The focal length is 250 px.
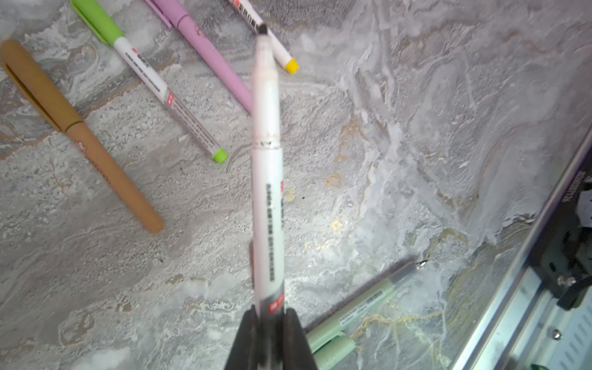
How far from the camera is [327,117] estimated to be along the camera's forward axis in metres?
0.212

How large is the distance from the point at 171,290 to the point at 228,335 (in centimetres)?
5.1

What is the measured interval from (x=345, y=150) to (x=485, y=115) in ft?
0.537

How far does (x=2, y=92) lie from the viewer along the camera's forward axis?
138mm

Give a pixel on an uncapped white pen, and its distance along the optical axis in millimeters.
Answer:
(267, 190), 77 millimeters

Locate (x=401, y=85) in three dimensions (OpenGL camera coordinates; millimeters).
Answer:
(95, 85, -239)

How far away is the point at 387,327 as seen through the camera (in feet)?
0.735

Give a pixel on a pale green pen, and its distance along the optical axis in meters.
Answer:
[363, 304], 0.205 meters

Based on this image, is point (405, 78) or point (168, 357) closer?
point (168, 357)

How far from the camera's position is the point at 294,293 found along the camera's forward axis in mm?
197

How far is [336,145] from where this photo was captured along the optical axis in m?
0.214

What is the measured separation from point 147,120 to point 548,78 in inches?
16.30

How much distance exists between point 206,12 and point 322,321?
240 mm

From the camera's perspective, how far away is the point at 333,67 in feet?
0.710

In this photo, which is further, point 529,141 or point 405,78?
point 529,141

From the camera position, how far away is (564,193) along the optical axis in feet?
1.001

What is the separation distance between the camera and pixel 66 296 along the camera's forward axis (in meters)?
0.146

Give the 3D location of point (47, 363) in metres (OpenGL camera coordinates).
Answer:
(-0.152, -0.102, -0.142)

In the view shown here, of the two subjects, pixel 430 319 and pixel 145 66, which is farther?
pixel 430 319
